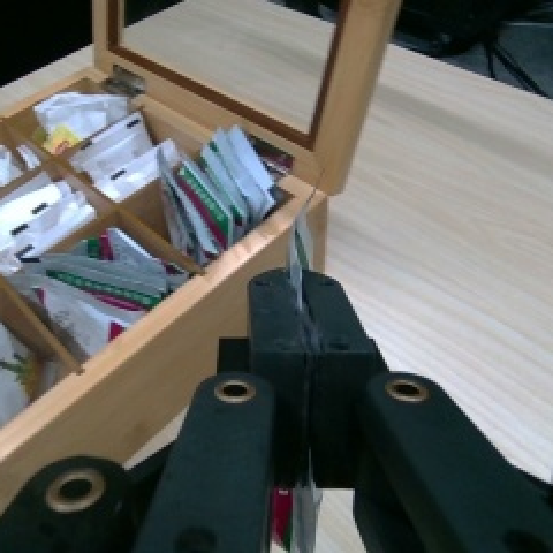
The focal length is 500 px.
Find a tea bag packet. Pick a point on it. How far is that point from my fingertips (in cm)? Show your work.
Where the fingertips would meet: pixel (285, 305), depth ≈ 11.2 cm
Tea bag packet: pixel (74, 114), depth ≈ 34.2 cm
Forward = object depth - fingertip depth = 34.2 - 11.2 = 23.0 cm
Right of the fingertips ≈ -12.6 cm
Down from the fingertips ≈ -11.7 cm
Total distance = √(forward² + right² + down²) = √(23.0² + (-12.6)² + (-11.7)²) = 28.7 cm
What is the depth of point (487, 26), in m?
1.297
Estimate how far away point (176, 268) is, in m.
0.237
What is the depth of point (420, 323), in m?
0.296
